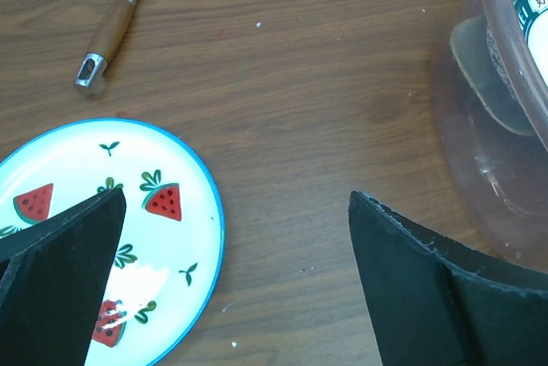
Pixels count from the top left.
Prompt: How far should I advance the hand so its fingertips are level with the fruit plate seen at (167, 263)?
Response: about 48 mm

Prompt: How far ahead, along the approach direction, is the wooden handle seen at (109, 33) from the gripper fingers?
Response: about 251 mm

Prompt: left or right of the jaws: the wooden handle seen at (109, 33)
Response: left

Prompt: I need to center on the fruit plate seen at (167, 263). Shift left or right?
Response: left

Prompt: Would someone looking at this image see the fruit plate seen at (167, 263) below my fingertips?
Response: yes

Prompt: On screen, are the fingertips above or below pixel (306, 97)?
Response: below

